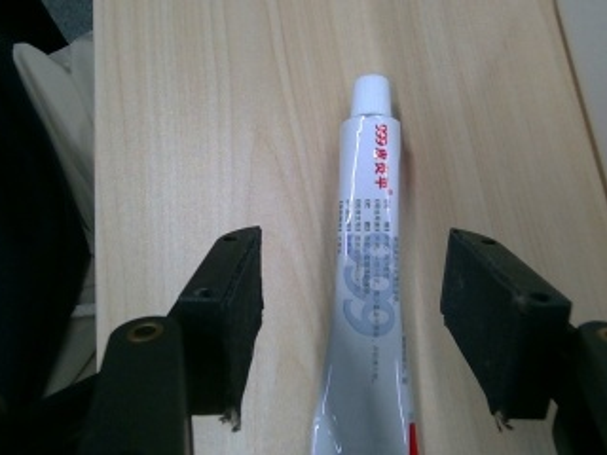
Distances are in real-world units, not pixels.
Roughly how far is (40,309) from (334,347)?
0.181 meters

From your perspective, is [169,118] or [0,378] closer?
[169,118]

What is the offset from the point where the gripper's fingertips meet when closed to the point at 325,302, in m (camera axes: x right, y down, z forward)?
(-0.003, 0.020, 0.034)

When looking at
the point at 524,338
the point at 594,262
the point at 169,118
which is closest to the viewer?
the point at 524,338

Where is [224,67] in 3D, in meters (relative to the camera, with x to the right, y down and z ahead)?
(-0.033, -0.068, 0.176)

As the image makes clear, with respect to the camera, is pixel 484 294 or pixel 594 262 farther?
pixel 594 262

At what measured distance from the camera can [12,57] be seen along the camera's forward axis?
0.940 ft

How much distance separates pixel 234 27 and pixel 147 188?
80mm

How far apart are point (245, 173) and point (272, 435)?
0.311 feet

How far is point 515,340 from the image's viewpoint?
69 mm

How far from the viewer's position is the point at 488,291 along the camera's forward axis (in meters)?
0.078

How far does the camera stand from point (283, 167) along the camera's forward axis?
16.1 cm

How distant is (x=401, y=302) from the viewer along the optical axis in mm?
144

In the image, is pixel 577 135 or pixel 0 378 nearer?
pixel 577 135

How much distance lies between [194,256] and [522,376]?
0.385 feet

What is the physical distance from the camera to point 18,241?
225mm

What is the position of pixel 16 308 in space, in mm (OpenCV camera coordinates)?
(-150, 42, 218)

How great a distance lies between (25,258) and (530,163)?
0.249 m

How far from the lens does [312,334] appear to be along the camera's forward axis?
5.68 inches

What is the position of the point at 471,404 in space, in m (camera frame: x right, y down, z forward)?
(0.055, 0.058, 0.133)

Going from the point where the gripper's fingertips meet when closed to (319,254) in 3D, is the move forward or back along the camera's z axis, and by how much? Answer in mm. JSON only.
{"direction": "forward", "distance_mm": 39}

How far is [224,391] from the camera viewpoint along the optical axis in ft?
0.244

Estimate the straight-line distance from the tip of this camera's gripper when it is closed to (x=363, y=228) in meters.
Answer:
0.025

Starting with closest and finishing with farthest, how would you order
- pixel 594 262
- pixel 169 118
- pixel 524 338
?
1. pixel 524 338
2. pixel 594 262
3. pixel 169 118

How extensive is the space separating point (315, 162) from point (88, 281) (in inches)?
7.26

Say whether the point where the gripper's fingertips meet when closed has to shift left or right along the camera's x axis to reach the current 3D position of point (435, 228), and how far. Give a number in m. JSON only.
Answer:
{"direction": "right", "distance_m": 0.037}

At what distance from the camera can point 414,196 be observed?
0.501 feet
